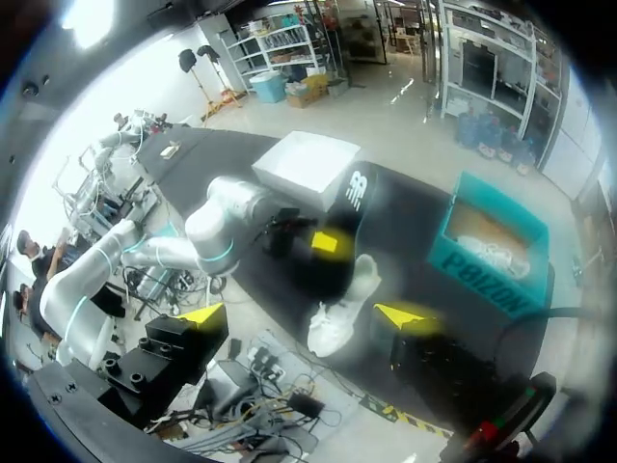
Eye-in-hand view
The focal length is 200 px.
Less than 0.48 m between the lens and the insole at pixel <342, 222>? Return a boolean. true
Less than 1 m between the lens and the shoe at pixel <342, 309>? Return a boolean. true
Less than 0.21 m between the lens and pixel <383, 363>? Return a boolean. false
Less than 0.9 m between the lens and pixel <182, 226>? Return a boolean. false
